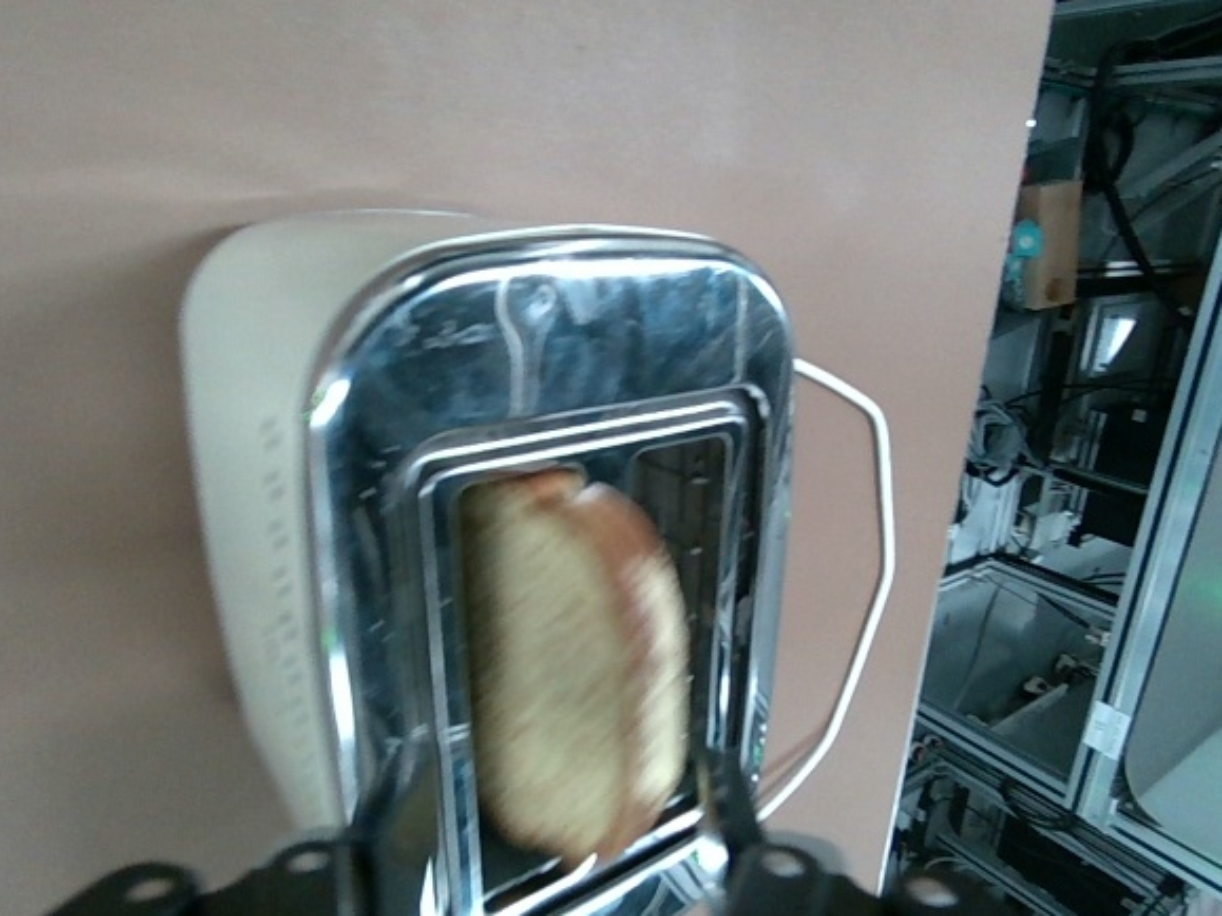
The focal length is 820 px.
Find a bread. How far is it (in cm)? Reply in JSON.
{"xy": [575, 665], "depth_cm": 20.7}
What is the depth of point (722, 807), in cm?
13.2
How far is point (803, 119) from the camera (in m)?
0.456
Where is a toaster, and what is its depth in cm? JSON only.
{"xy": [264, 532], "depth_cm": 21.7}
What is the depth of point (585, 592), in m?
0.200
